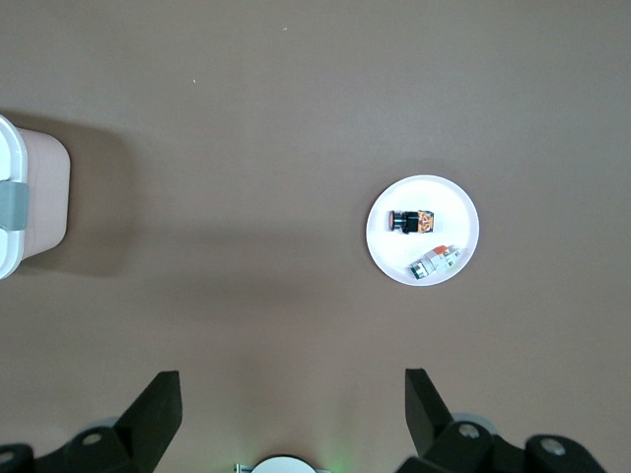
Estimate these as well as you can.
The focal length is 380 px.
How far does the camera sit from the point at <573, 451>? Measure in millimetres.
93

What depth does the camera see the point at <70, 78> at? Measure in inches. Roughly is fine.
24

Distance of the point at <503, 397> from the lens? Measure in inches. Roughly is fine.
27

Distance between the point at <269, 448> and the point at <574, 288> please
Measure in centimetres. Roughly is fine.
62

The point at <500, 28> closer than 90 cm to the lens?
Yep.

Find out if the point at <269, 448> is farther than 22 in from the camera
Yep.

